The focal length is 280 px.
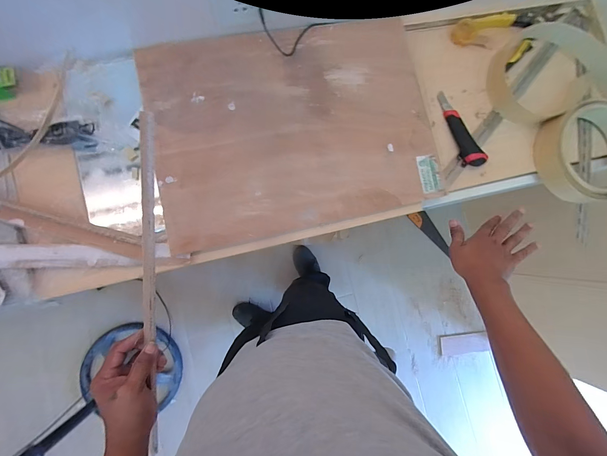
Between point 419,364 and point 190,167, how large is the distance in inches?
53.53

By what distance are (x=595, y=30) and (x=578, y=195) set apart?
430 millimetres

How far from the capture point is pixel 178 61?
53.5cm

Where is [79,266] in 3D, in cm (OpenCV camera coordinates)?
(-39.6, 6.8, 50.2)

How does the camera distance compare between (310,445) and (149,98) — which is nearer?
(310,445)

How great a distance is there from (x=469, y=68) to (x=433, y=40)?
10.3 centimetres

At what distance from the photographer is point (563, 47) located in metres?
0.668

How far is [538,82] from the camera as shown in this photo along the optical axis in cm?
66.2

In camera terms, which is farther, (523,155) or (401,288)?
(401,288)

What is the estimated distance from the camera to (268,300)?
4.373 ft

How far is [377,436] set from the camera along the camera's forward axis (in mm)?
215

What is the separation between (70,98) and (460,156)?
30.27 inches

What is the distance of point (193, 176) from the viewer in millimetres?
521

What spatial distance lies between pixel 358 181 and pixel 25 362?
1.621 metres

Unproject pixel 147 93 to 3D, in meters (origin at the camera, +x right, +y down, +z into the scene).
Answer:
(-0.285, -0.244, 0.517)

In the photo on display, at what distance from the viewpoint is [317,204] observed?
0.544 m

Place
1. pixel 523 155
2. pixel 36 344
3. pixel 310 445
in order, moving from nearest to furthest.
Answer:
pixel 310 445
pixel 523 155
pixel 36 344

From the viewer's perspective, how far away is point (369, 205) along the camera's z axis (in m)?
0.554

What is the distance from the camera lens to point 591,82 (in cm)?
65.7

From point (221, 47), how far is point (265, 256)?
0.931 meters

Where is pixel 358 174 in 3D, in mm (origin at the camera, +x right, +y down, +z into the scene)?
(108, -106, 559)

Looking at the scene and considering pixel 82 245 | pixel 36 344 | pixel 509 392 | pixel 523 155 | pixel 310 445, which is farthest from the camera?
pixel 36 344

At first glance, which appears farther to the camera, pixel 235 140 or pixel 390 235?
pixel 390 235
